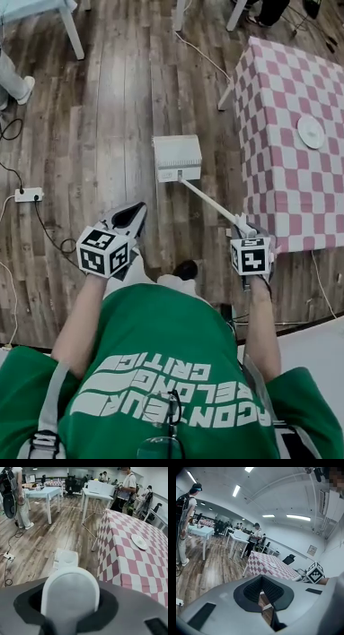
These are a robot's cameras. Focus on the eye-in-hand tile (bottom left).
Is point 79,484 or is point 20,493 the farther one from the camera?
point 79,484
Camera distance of point 129,565 (inches)?
~14.6 in
Say the depth of point 119,517. (Unit: inches)
~27.6 in
What's the distance from my viewpoint to point 8,541 (inches)?
~39.7 in
What distance separates point 47,570 from the camera (inches)?
~37.8 in
How far does point 3,547 lie from the point of view of this shot (inches)?
~35.7 in
